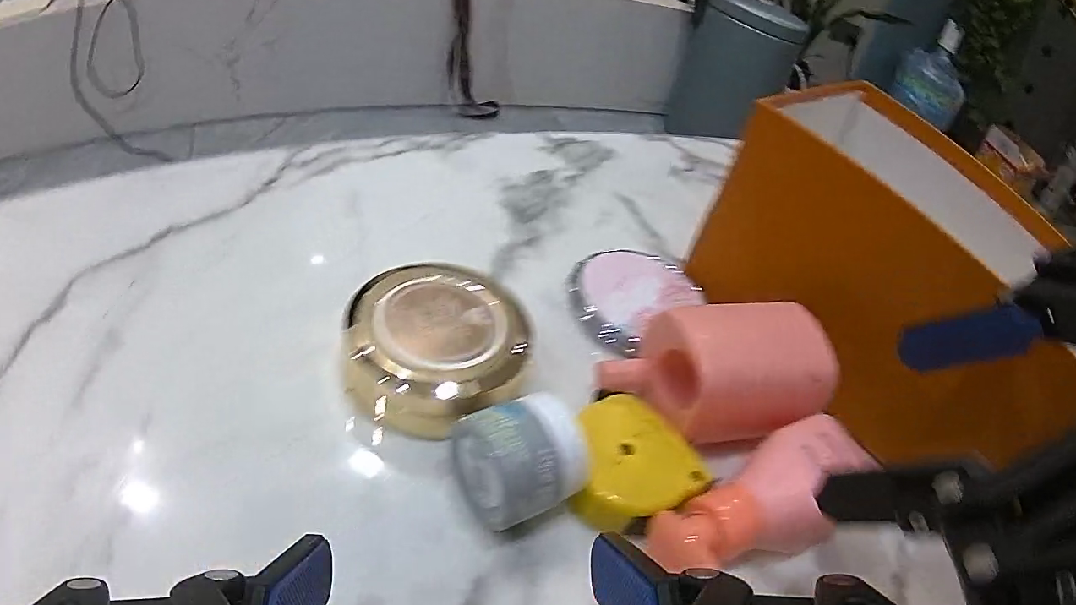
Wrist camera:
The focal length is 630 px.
Question: If the arm on the image's left takes whichever of the two is further left, which does it take, the bottle located at 765,509 or the round gold compact?
Answer: the round gold compact

Question: If a reach ended at the bottle located at 765,509 instead of the round gold compact, which way must the arm go to fix it, right or left?
Answer: left

